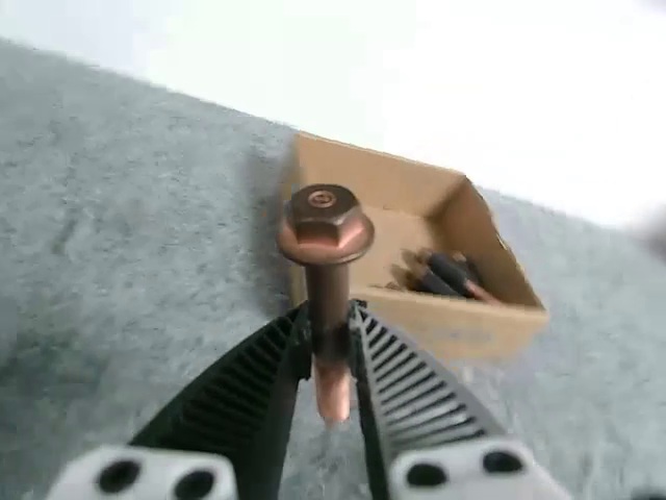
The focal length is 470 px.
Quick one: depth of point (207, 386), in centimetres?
10.0
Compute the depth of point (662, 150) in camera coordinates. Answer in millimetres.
487
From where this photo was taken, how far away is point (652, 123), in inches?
18.4
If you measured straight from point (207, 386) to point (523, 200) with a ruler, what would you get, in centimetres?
53.4
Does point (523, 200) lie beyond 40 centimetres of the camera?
yes
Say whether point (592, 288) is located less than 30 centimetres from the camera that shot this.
no
